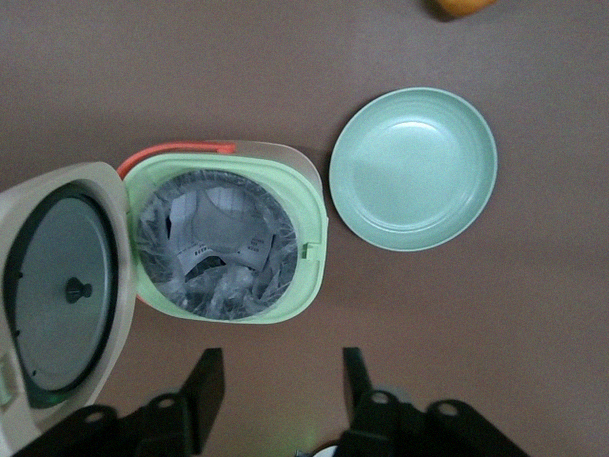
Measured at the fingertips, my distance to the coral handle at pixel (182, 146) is 229 mm.
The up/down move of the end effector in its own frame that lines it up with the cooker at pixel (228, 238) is 20 mm up.
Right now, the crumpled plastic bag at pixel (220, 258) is 209 mm from the gripper tips.
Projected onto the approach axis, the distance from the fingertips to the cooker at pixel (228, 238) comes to 193 mm.
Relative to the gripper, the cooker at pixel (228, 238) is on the left.
